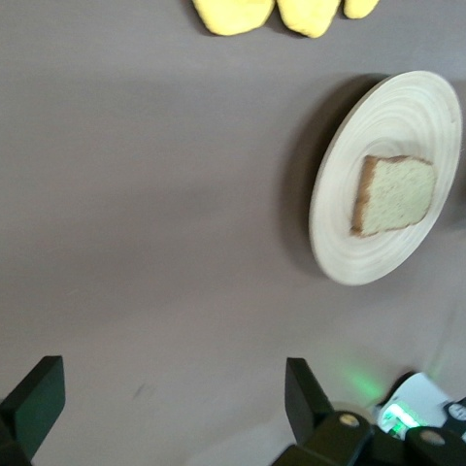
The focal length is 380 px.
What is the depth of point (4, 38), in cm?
28.1
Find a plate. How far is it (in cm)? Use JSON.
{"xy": [398, 116], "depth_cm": 49.9}
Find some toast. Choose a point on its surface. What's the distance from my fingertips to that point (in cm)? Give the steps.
Where the fingertips would meet: pixel (174, 379), depth ≈ 16.4 cm
Toast: pixel (394, 194), depth ≈ 53.8 cm
Forward = object depth - fingertip depth = 53.8 - 16.4 = 37.4 cm
Right of the fingertips ≈ 29.3 cm
Down from the fingertips ≈ -12.3 cm
Straight-line distance = sqrt(forward^2 + right^2 + down^2) = sqrt(37.4^2 + 29.3^2 + (-12.3)^2) = 49.1 cm
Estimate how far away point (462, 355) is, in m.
1.014
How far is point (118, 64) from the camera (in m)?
0.328
